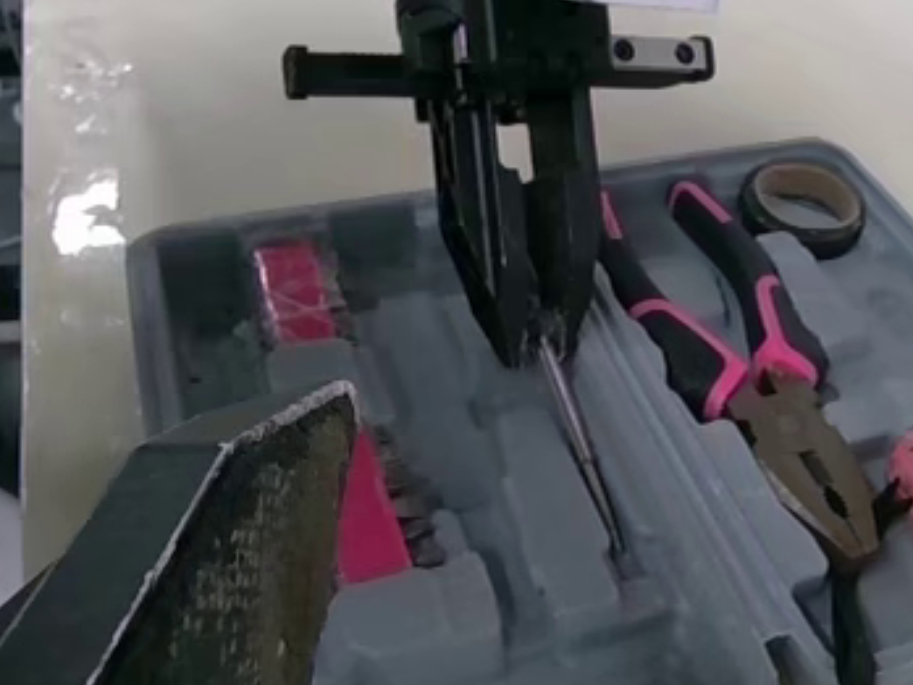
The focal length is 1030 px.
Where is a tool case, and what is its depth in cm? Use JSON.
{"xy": [533, 681], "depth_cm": 22.7}
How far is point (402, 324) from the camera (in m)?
0.30
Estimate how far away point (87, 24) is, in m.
0.44
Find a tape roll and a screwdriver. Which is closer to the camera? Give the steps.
Tape roll: at (783, 195), depth ≈ 35.4 cm
Screwdriver: at (578, 442), depth ≈ 26.8 cm
Compare the depths: 26.8 < 35.4
Closer: screwdriver
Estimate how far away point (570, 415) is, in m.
0.27
